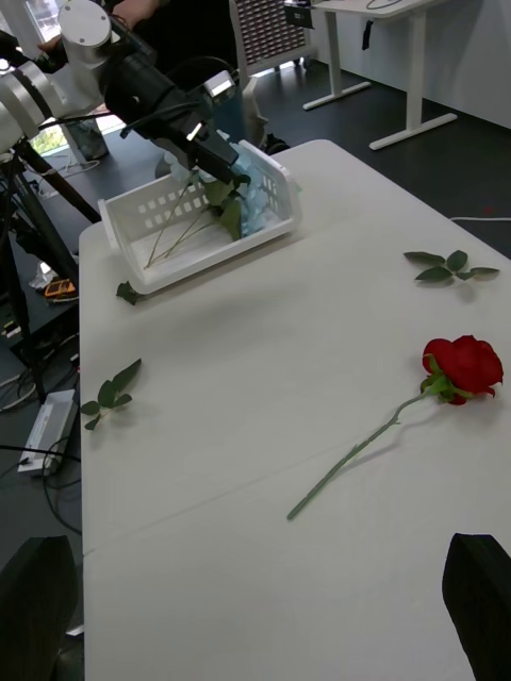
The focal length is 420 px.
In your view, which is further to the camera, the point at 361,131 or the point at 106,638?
the point at 361,131

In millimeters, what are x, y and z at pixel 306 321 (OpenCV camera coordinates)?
(90, -33, 678)

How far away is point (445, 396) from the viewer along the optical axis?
51.7cm

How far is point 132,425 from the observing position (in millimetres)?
615

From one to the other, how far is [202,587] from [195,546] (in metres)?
0.045

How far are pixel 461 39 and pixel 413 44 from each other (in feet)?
1.037

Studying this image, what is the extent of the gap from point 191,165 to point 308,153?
59.5 cm

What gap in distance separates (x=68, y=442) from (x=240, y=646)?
1.391m

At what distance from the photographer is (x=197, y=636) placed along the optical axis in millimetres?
411

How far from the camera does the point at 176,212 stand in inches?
38.93

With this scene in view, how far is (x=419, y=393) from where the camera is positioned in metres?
0.539

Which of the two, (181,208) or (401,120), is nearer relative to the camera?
(181,208)

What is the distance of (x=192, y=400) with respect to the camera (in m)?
0.620

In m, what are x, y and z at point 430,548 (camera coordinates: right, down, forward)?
(0.181, 0.207, 0.415)

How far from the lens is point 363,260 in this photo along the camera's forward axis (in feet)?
2.463

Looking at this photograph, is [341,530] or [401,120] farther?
[401,120]

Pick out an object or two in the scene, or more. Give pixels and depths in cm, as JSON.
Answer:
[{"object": "white wall", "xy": [468, 53], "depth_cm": 237.1}, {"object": "tripod", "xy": [37, 217], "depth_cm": 110.9}]

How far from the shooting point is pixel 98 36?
0.539 meters
